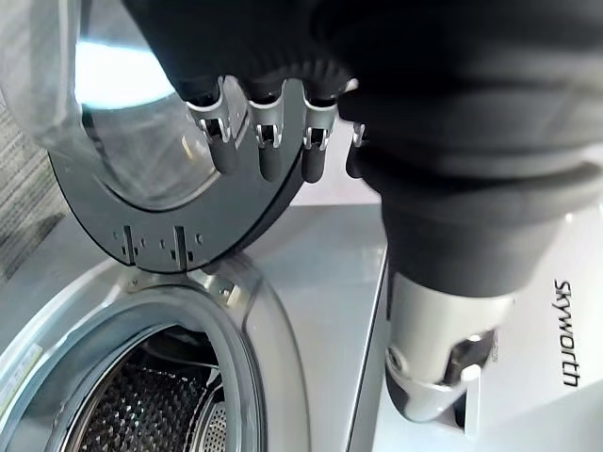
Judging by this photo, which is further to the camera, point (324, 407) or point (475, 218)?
point (324, 407)

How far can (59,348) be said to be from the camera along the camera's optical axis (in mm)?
370

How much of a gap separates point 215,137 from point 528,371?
223mm

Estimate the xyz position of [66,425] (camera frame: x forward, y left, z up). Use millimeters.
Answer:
(361, 297, -224)

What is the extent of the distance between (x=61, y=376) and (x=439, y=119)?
0.495 metres

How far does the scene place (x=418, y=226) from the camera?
62 millimetres

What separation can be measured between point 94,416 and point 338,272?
14.93 inches

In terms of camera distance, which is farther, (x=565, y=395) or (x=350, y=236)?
(x=350, y=236)

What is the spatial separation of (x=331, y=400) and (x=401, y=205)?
0.188 meters

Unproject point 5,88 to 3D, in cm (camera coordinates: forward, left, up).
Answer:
(26.0, 27.2, 14.0)

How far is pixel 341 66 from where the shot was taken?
0.061 meters

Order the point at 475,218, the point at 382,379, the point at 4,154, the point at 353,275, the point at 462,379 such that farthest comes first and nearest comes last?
1. the point at 4,154
2. the point at 353,275
3. the point at 382,379
4. the point at 462,379
5. the point at 475,218

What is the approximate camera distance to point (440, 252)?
0.203 feet

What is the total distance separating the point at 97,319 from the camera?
0.365m

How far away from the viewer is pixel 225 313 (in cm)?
28.5

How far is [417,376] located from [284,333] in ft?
0.572

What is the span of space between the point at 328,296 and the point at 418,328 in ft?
0.586

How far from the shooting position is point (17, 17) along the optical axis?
23.5 cm

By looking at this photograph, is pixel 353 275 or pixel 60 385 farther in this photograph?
pixel 60 385

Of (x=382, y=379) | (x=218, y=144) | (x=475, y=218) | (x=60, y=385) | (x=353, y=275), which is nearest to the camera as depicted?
(x=475, y=218)

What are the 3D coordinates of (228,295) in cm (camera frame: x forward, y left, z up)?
(29.5, 7.9, -5.2)

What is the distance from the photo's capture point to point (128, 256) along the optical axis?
1.063ft

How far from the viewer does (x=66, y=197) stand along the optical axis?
1.184 feet
